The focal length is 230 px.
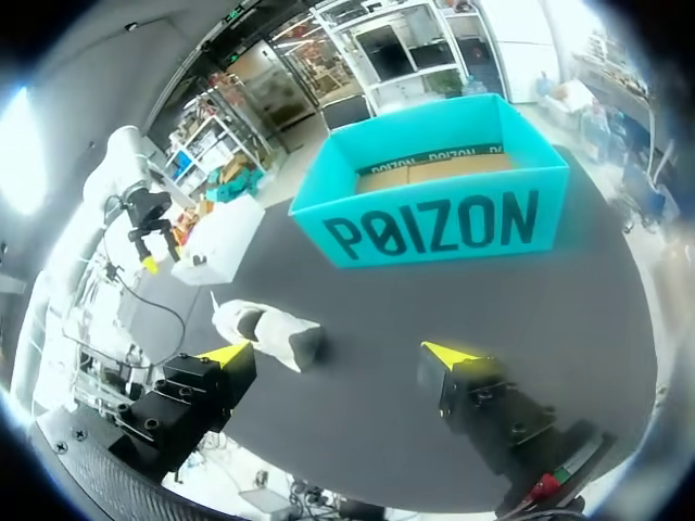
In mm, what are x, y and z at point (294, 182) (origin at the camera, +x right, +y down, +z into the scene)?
(-557, -996, 2686)

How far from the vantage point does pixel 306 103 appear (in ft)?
13.570

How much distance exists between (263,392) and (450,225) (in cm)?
42.8

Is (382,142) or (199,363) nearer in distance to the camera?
(199,363)

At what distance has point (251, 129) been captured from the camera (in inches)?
115.50

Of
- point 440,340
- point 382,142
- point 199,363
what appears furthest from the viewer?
point 382,142

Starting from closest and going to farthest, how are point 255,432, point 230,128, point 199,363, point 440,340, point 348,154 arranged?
point 199,363
point 440,340
point 255,432
point 348,154
point 230,128

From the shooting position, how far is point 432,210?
265 millimetres

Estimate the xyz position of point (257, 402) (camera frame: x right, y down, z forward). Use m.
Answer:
(-0.158, 0.267, 0.363)

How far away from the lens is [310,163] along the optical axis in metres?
2.812

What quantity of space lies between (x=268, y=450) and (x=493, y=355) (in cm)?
39.5

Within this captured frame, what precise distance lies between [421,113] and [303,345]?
508mm

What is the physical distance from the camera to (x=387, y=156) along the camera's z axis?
20.08 inches

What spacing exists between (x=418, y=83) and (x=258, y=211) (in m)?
2.934

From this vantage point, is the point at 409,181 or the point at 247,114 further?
the point at 247,114

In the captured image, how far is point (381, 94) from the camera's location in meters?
2.422

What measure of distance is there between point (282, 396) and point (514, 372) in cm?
36.6

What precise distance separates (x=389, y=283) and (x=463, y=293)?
0.125 m

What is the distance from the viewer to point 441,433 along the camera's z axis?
0.686 feet

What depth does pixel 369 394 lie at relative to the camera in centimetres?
28.8

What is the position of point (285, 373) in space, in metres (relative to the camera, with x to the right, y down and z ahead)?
(-0.099, 0.200, 0.374)

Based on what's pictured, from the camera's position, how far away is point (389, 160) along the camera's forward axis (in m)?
0.516
